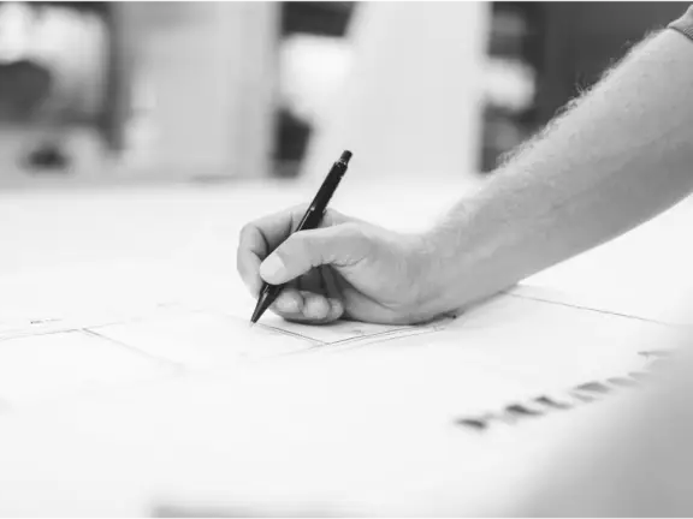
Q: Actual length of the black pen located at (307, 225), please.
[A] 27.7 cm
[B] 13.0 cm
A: [B] 13.0 cm
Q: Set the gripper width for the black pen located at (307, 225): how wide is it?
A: 1.2 cm
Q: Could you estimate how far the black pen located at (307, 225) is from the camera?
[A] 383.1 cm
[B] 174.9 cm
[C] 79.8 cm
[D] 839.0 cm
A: [C] 79.8 cm
